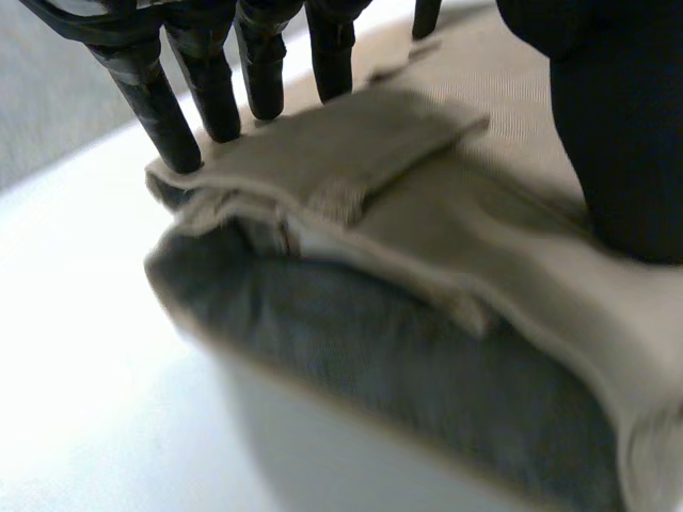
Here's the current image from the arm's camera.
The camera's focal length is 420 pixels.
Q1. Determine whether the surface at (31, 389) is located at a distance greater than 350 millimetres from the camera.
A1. no

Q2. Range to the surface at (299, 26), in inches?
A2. 26.7 inches

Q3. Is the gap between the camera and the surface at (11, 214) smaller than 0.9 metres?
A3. yes

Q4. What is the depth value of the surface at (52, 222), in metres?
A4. 0.341 metres

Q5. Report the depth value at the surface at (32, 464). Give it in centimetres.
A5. 15.0 centimetres

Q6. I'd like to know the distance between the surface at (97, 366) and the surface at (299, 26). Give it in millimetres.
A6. 655 millimetres

